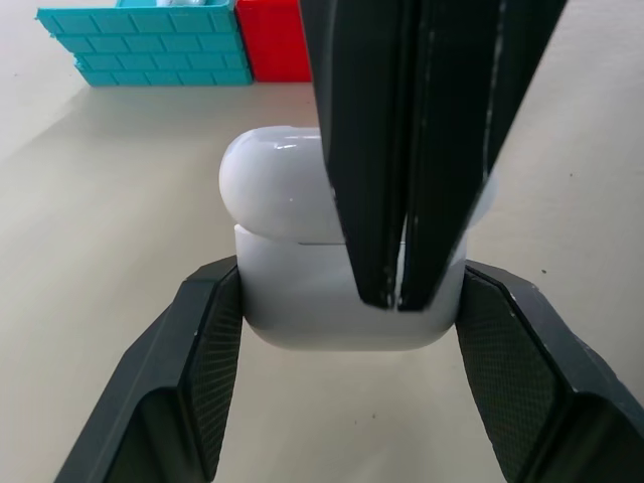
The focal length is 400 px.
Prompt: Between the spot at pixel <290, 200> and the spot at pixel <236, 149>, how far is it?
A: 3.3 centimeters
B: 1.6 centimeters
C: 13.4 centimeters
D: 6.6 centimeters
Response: B

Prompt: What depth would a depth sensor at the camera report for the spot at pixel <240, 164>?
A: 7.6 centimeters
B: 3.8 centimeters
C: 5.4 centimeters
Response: A

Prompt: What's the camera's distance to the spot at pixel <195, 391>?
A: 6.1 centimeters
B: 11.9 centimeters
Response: A

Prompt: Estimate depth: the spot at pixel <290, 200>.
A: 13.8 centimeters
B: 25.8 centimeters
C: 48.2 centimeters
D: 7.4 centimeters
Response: D

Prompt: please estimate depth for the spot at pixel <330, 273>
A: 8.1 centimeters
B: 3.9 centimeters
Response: A

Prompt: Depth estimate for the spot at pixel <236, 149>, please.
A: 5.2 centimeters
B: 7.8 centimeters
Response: B

